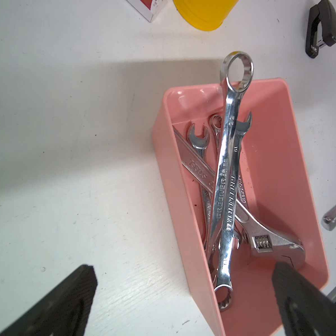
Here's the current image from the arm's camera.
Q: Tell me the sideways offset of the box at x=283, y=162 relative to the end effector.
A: I'd say 127mm to the right.
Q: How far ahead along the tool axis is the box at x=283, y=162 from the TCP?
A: 159mm in the pointing direction.
